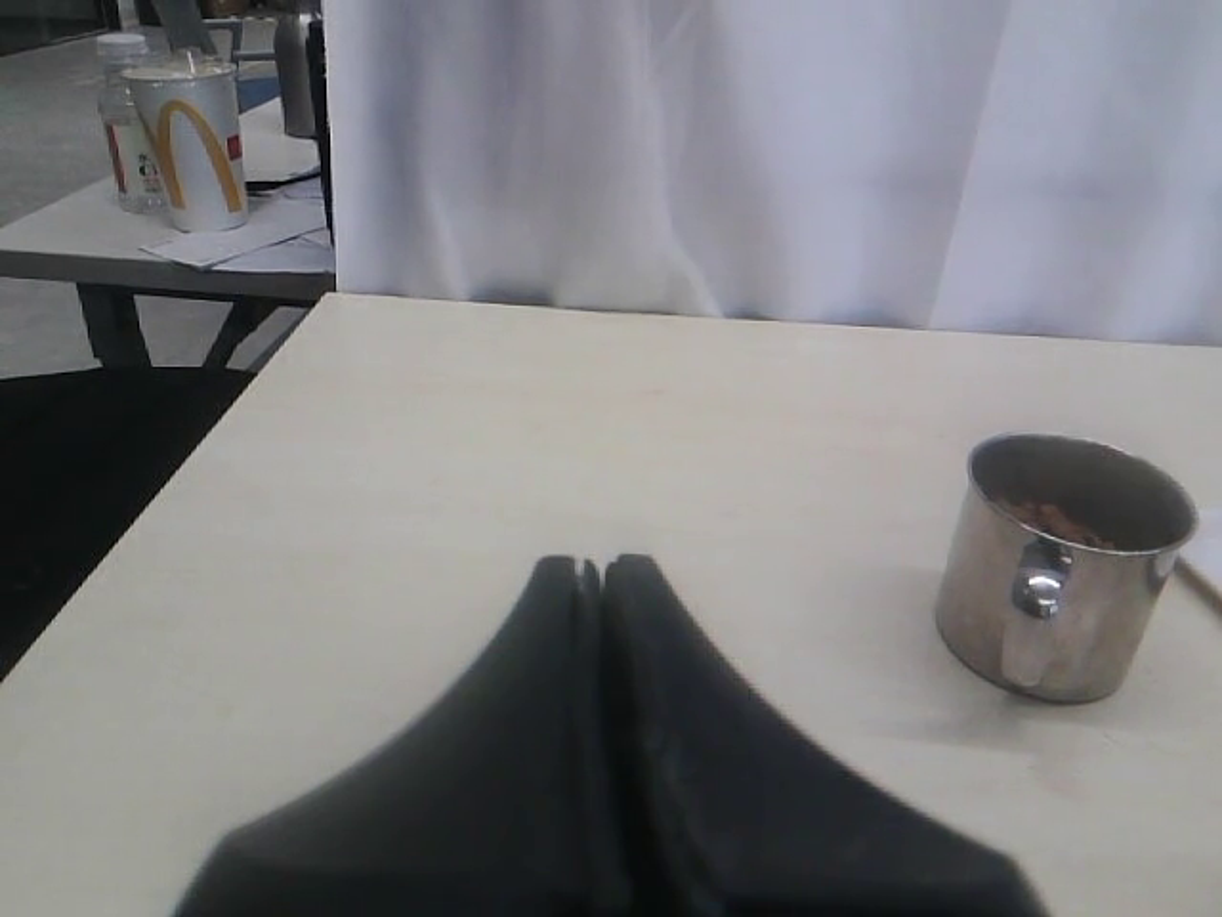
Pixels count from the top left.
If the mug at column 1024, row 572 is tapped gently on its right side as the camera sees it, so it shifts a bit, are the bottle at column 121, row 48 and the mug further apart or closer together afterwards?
closer together
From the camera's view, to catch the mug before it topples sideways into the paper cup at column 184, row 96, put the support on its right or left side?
left
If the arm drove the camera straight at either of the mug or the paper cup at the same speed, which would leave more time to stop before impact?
the paper cup
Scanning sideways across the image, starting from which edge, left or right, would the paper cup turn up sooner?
left
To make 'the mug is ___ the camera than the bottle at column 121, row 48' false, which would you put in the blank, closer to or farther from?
farther from
